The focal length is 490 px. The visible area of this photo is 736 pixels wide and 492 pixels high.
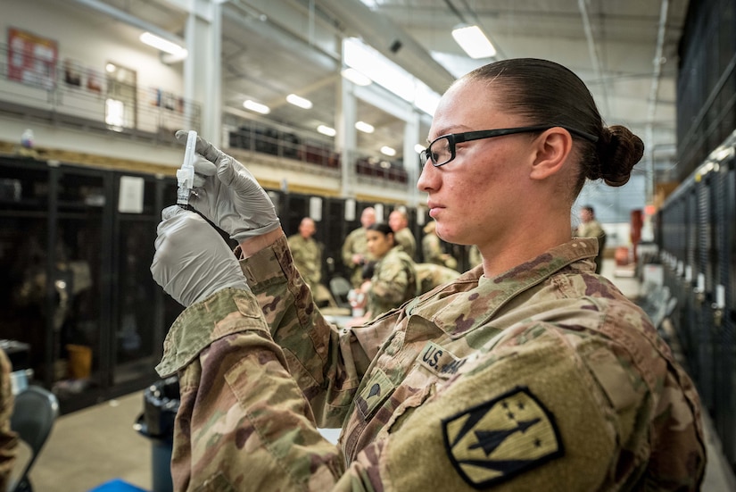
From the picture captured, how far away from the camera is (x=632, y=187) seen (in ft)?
55.8

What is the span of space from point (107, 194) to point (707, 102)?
19.2 ft

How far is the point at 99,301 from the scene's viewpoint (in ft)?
13.3

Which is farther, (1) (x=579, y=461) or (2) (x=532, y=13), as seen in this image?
(2) (x=532, y=13)

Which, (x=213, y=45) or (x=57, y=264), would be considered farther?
(x=213, y=45)

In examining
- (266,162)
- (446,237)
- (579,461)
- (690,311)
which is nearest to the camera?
(579,461)

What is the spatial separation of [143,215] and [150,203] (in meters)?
0.13

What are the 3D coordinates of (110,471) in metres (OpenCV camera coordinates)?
(-1.57, 1.37, 3.01)

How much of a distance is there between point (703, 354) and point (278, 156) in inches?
189

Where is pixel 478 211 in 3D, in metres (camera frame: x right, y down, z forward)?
(0.19, -0.06, 0.83)

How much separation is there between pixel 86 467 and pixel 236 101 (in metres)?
7.71

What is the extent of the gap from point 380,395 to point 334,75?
9.64 metres

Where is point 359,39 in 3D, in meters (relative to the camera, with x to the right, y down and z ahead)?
(-0.13, -3.36, 8.05)

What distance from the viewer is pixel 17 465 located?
213cm

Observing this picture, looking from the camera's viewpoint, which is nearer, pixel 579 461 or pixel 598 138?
pixel 579 461

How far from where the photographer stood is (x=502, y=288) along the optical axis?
0.82 m

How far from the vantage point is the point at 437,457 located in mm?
556

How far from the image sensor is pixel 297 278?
1.10 m

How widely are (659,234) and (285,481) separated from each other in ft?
41.5

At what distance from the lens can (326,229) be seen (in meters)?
7.05

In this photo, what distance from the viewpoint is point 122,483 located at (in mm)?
1838

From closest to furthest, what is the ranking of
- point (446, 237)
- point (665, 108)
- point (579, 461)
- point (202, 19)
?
point (579, 461) → point (446, 237) → point (202, 19) → point (665, 108)

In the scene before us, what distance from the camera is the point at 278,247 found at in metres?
1.06
